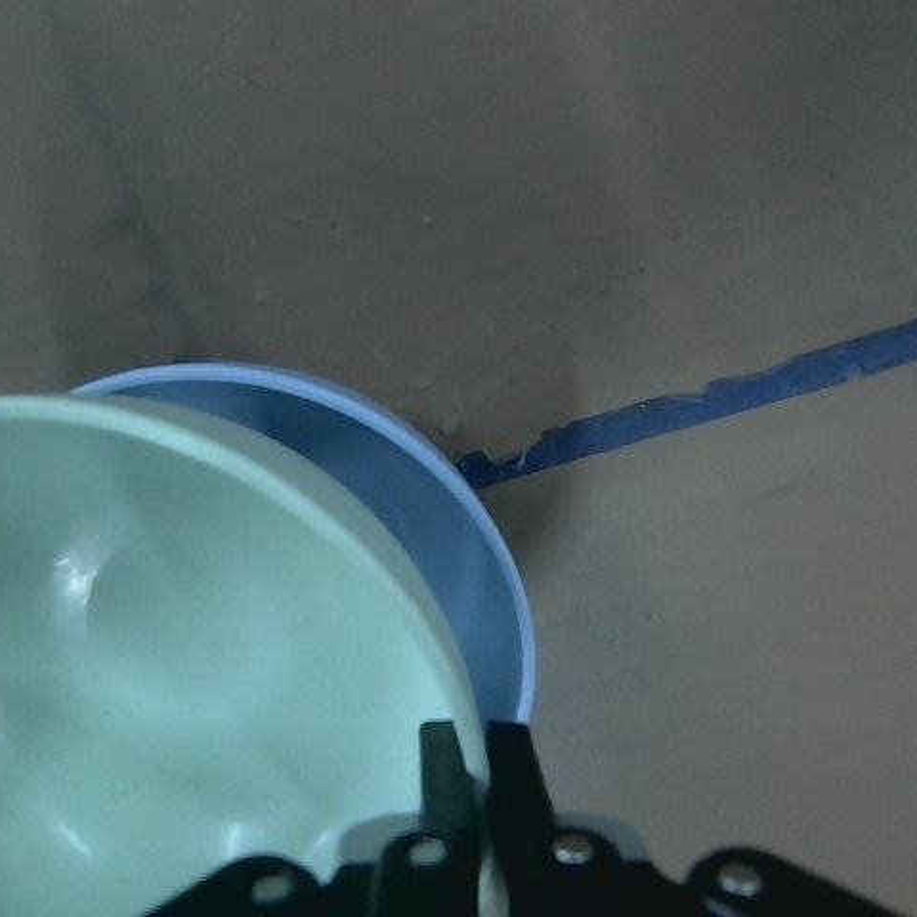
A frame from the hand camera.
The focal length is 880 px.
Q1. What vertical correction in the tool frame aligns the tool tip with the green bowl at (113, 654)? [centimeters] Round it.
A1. 1 cm up

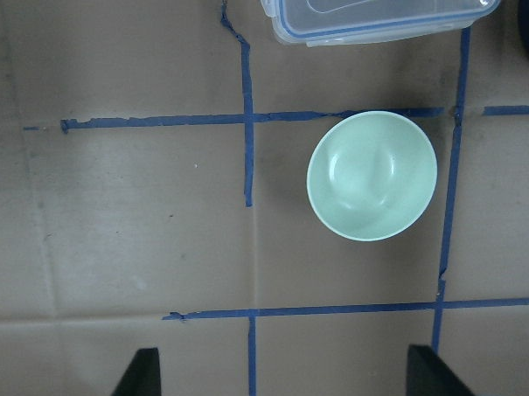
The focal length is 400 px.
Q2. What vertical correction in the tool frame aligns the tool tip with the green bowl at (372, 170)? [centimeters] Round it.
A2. 7 cm up

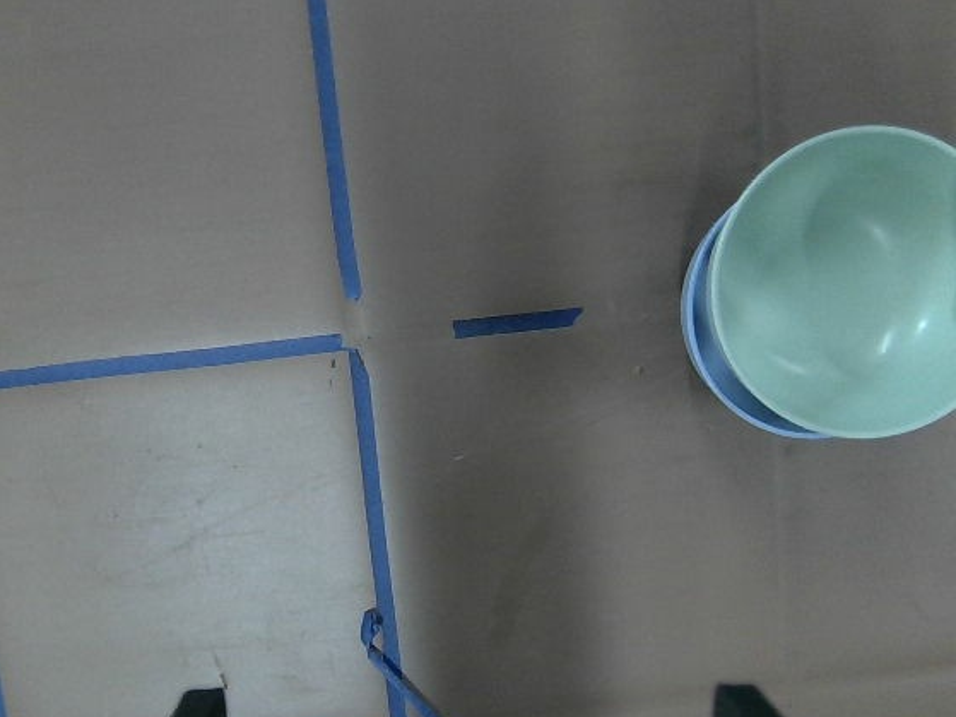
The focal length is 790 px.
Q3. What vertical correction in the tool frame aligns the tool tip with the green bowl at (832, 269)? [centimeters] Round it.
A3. 11 cm up

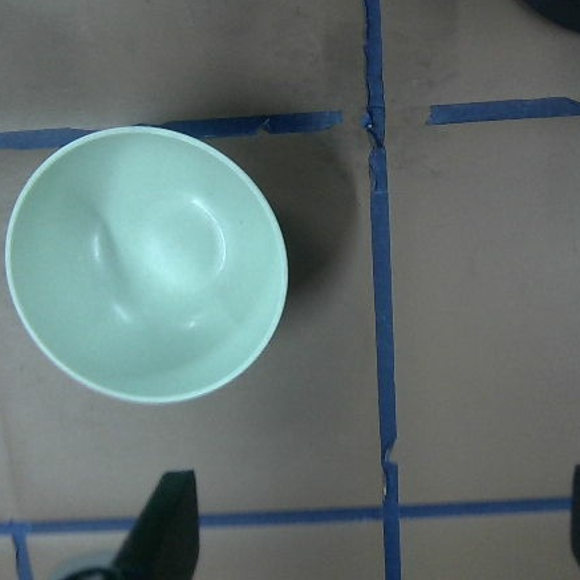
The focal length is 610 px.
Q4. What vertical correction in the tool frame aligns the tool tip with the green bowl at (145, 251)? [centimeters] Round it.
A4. 5 cm up

